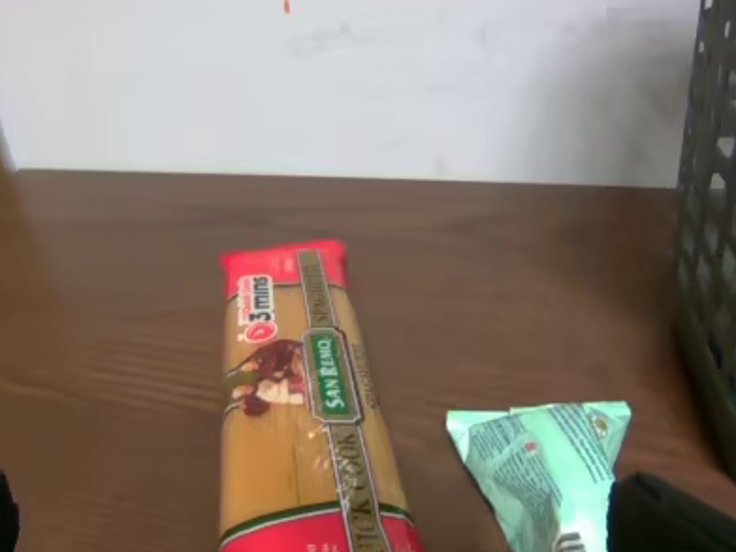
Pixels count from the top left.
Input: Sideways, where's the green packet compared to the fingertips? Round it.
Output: Looks like 10cm to the right.
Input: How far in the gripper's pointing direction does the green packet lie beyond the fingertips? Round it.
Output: I'd say 13cm.
